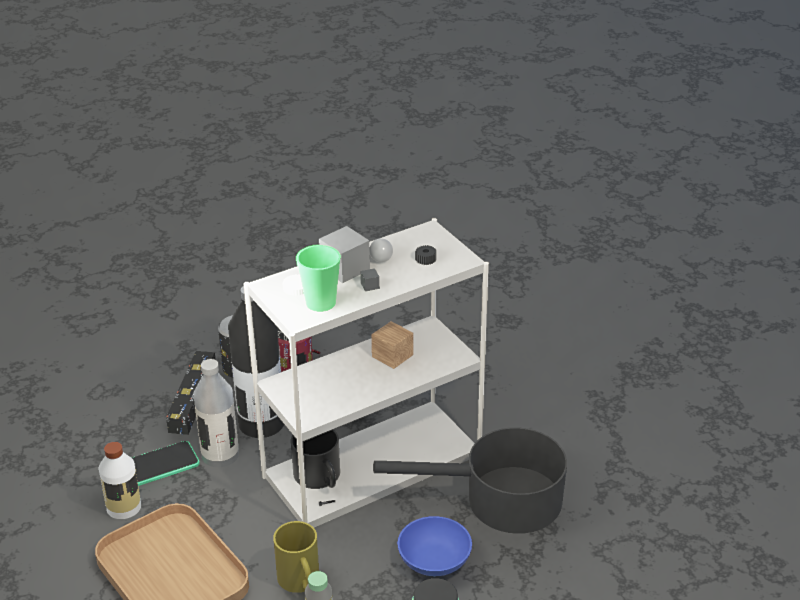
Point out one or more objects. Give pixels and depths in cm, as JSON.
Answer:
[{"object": "bowl", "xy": [434, 545], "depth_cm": 224.8}, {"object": "box", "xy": [184, 396], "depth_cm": 251.6}]

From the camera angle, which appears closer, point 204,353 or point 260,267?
point 204,353

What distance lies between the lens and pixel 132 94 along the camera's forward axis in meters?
3.62

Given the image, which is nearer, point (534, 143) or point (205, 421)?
point (205, 421)

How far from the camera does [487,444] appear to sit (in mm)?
2351

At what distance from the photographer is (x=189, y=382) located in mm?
2550

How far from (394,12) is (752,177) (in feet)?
4.37

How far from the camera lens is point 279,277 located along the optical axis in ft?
7.07

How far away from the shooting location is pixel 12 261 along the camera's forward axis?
116.66 inches

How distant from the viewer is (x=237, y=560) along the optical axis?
2197 mm

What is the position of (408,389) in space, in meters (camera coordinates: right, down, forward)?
(0.014, 0.152, 2.242)

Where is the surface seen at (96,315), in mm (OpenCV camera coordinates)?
(-642, 33, 2796)

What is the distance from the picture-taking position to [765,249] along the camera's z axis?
2975 mm

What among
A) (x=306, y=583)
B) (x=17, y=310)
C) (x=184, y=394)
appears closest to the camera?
(x=306, y=583)

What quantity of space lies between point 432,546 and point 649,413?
21.43 inches

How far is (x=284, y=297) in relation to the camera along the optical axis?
83.06 inches

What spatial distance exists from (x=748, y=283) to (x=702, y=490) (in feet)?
2.21

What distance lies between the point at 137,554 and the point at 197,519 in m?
0.12
